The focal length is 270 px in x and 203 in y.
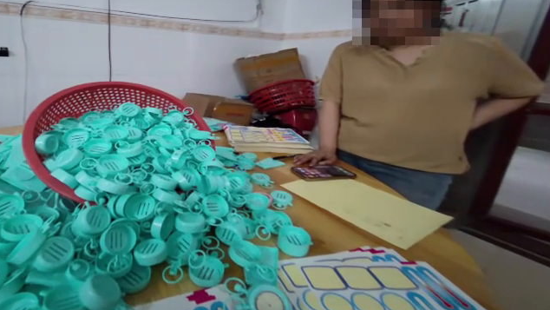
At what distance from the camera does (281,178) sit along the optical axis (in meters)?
0.786

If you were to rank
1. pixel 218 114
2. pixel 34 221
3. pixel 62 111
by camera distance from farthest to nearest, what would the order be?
pixel 218 114 → pixel 62 111 → pixel 34 221

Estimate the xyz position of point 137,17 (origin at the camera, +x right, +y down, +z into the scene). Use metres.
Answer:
(-0.784, -1.071, 1.299)

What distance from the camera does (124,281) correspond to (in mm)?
382

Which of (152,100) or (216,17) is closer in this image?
(152,100)

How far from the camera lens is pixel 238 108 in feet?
5.549

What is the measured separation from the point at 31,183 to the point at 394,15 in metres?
1.037

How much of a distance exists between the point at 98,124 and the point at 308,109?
174.8 cm

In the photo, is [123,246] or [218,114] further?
[218,114]

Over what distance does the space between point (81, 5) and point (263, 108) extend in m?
1.435

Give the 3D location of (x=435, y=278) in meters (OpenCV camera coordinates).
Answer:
(0.213, 0.220, 0.544)

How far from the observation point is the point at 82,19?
1.148 metres

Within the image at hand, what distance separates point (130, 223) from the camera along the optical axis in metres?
0.403

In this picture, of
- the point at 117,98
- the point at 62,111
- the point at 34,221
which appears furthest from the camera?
the point at 117,98

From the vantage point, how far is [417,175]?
0.942 meters

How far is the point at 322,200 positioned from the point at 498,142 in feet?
5.375

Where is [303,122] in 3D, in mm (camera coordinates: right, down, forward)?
(199, -309, 2068)

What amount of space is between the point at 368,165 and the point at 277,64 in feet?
4.180

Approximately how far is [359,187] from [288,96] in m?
1.309

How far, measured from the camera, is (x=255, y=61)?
6.019 feet

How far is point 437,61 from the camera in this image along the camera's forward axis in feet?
2.852

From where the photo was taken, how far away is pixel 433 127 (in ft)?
3.084
